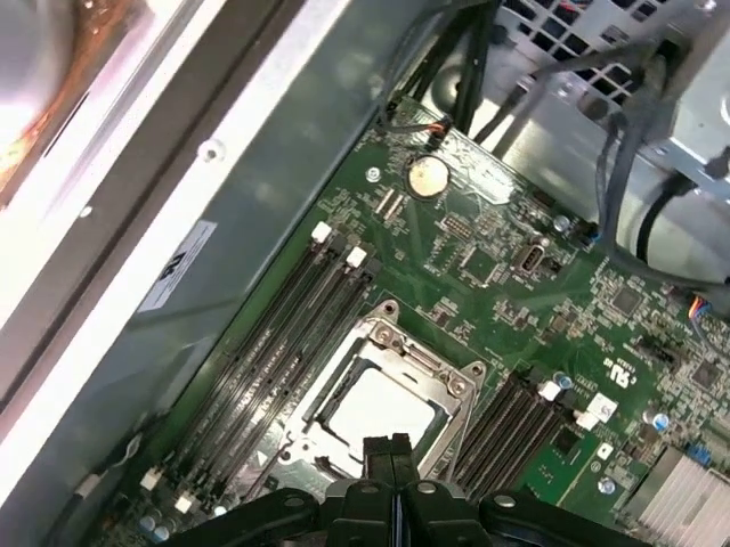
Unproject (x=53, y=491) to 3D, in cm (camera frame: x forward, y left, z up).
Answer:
(15.5, 10.8, -7.4)

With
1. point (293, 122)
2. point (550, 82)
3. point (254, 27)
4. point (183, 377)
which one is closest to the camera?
point (254, 27)

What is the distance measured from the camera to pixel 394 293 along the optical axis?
0.234 m

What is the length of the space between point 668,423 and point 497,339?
102 millimetres

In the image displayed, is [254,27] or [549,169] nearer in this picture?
[254,27]

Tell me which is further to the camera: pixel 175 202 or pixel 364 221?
pixel 364 221

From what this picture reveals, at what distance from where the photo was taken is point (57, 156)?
25.5 cm

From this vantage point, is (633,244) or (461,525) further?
(633,244)

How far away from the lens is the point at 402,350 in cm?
23.1

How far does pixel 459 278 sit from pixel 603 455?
0.121m

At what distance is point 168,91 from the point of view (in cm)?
8.2

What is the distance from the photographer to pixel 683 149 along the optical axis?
0.501ft

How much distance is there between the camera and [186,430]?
0.233 metres

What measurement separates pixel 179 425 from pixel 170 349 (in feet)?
0.275

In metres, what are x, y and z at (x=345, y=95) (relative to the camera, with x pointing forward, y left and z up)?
(0.168, 0.007, 0.068)

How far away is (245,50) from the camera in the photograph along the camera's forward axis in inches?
3.24

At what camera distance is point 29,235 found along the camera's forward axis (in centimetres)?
25.6

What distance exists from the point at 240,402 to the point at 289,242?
8.7 centimetres

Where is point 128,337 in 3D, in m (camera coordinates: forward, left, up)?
(0.122, 0.063, -0.016)

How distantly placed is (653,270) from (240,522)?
0.224 meters

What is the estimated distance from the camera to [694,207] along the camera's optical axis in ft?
0.814

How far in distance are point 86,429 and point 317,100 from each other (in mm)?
129

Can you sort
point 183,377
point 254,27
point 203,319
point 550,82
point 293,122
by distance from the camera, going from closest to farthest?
1. point 254,27
2. point 293,122
3. point 203,319
4. point 183,377
5. point 550,82
